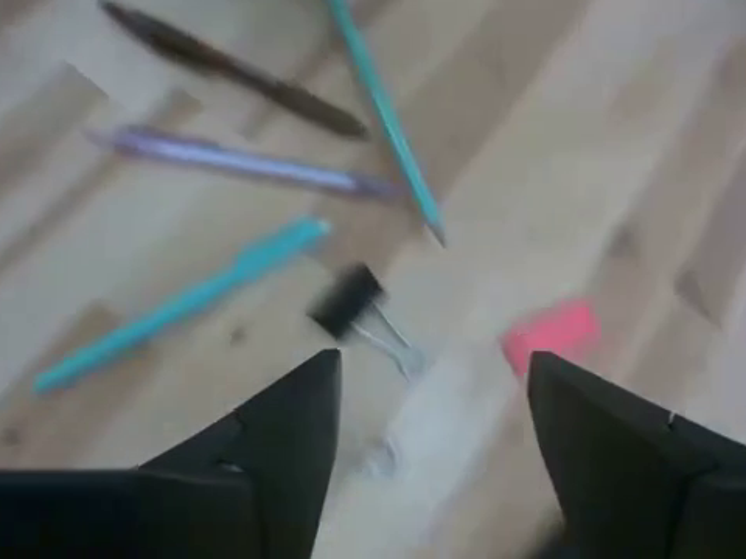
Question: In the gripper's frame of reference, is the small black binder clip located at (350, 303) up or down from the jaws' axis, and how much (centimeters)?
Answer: down by 3.8 centimeters

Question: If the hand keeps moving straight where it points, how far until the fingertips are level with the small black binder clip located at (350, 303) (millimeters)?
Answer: 124 millimeters

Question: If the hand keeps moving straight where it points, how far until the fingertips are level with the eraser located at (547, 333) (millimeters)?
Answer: 133 millimeters

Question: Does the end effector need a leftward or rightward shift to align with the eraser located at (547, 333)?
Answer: right

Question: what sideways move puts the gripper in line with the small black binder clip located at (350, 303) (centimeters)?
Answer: left by 2.9 centimeters

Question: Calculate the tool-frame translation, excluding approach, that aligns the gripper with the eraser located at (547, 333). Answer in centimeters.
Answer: right by 7.0 centimeters / down by 5.8 centimeters

